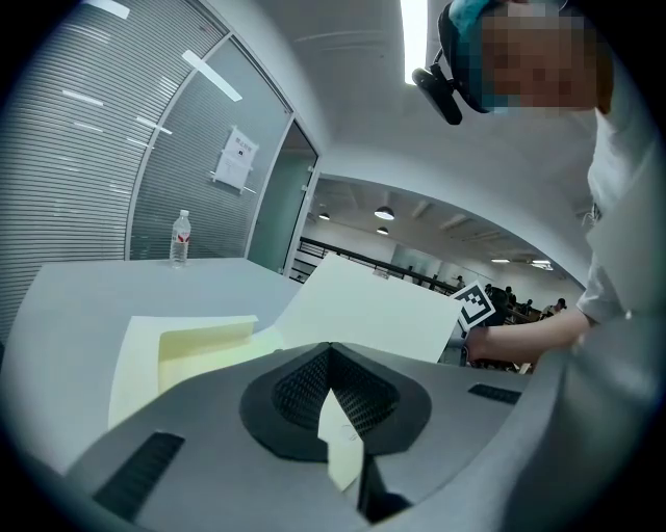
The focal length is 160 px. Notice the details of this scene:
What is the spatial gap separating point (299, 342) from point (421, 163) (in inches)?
107.06

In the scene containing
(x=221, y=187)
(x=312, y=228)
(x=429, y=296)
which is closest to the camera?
(x=429, y=296)

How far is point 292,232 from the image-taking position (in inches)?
93.20

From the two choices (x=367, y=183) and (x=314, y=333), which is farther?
(x=367, y=183)

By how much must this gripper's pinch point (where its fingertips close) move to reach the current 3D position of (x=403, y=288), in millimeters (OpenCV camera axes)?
(120, -15, 154)

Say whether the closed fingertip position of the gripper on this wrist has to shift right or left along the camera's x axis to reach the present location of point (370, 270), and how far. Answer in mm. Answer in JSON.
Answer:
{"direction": "right", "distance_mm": 73}

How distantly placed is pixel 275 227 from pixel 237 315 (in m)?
2.192

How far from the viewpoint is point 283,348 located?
0.305 metres

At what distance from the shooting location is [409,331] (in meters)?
0.219

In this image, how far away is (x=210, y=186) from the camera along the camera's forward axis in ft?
3.133

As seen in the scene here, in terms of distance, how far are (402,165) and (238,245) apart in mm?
2429

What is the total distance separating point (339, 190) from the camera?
433.2 cm

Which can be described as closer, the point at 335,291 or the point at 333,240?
the point at 335,291

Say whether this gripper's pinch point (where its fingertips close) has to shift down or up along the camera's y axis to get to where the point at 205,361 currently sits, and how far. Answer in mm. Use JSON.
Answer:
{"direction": "down", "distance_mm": 111}

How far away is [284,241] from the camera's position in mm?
2379

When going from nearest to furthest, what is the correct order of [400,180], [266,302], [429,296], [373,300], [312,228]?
[429,296]
[373,300]
[266,302]
[400,180]
[312,228]

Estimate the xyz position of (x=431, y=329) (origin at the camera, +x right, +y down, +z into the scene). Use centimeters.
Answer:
(15.0, 9.5, 20.4)

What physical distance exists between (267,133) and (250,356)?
71.53 inches

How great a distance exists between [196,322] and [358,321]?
0.289 m

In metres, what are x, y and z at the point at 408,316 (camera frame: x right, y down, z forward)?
(0.124, 0.080, 0.233)

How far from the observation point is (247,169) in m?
1.186

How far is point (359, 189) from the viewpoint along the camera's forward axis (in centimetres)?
406.6

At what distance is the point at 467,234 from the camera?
11.989 feet

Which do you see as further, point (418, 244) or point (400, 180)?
point (418, 244)

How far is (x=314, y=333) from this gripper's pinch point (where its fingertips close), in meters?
0.210

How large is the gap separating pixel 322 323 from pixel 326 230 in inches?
184.75

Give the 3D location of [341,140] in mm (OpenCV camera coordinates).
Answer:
(177, -2140, 2234)
